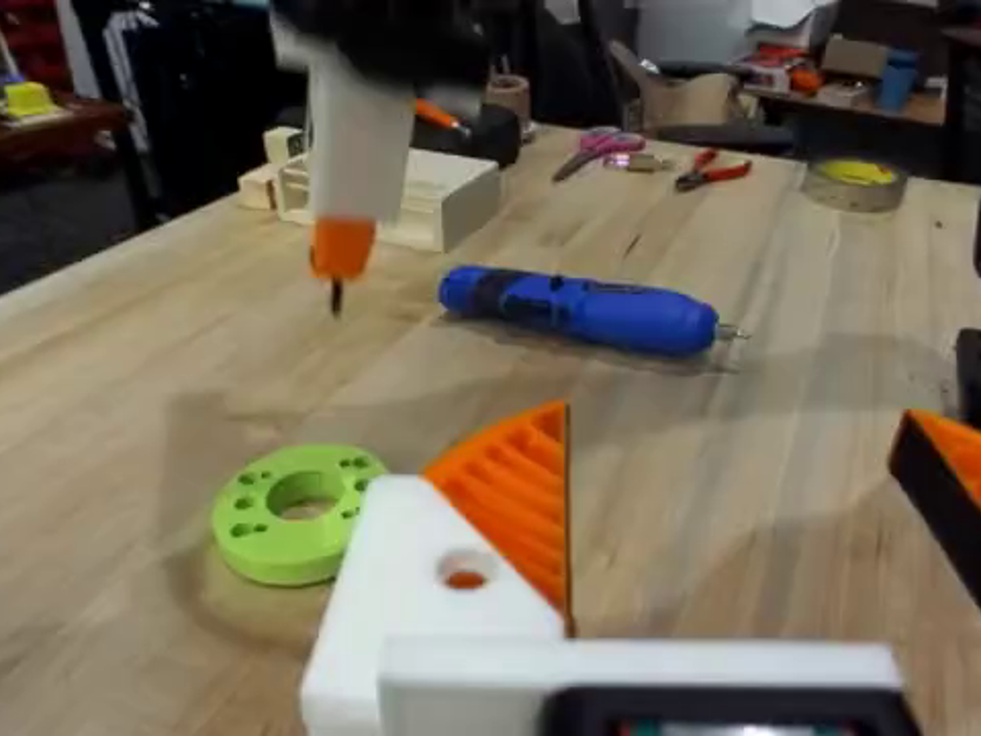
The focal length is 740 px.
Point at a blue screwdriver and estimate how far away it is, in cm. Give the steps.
Location: (620, 315)
Opposite edges: (439, 290), (747, 334)
Size in pixels = √((747 − 439)² + (334 − 290)²) = 311 px
Real size ≈ 23.5 cm
Distance from the camera = focal length × real size ÷ size in pixels = 740 × 23.5 ÷ 311 = 55.9 cm
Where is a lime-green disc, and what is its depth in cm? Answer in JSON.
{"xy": [285, 550], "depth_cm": 34.6}
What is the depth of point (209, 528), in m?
0.384
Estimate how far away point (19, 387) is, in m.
0.483
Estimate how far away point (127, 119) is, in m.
1.447
